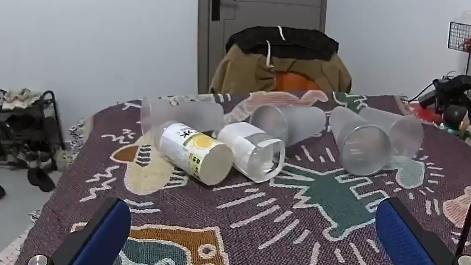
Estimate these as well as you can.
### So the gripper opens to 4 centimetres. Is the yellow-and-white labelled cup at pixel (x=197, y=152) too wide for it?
Yes.

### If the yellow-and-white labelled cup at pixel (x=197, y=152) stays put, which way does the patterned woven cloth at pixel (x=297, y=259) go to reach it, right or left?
Left.

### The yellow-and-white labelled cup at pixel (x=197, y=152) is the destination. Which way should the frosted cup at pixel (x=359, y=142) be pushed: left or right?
Left.

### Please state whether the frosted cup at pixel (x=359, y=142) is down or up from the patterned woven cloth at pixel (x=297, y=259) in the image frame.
Up.

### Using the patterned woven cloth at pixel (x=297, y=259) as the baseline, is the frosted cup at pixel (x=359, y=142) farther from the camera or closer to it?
Farther.

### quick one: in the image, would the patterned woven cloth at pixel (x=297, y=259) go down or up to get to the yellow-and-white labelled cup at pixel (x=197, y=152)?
Up.

